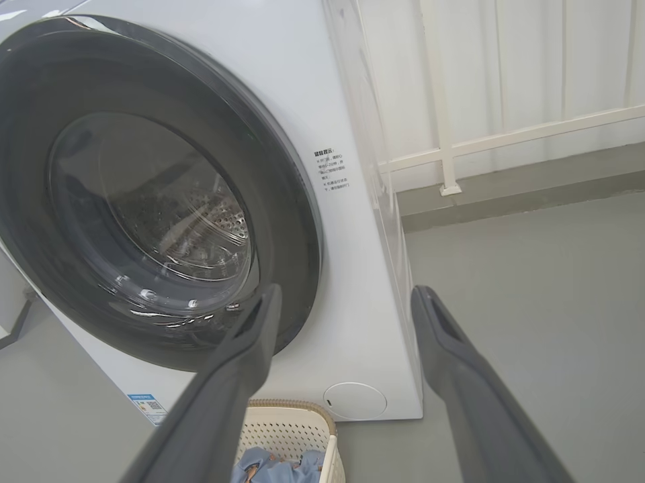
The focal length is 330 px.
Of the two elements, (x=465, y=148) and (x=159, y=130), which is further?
(x=465, y=148)

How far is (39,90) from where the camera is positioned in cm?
37.7

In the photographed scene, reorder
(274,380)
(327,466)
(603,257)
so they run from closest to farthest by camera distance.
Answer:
(327,466), (274,380), (603,257)

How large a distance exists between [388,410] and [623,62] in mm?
1278

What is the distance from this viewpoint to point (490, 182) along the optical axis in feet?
4.087

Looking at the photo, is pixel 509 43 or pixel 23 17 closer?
pixel 23 17

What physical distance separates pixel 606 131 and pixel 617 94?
0.537 ft

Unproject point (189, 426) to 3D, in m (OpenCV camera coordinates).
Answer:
(-0.025, 0.035, 0.060)

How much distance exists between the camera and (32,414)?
37.15 inches

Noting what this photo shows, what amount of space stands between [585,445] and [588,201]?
0.891 meters

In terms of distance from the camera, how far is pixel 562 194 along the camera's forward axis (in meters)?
1.062

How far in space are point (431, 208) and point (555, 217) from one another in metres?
0.394

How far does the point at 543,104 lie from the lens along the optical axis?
3.667 ft

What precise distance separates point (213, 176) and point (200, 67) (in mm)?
151

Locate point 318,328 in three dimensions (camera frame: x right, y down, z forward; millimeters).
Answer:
(-6, 131, 489)

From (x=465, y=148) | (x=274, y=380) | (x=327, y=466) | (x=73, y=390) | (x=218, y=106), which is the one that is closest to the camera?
(x=218, y=106)

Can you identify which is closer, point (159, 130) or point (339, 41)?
point (339, 41)

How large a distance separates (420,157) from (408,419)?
97.0 centimetres

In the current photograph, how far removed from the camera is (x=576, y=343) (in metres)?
0.604

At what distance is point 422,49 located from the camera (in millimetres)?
1140

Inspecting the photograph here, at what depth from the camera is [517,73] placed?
1097mm

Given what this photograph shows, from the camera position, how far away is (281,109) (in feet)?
1.174

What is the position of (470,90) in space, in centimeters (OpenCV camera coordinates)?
(51.4, -52.5, 116.2)
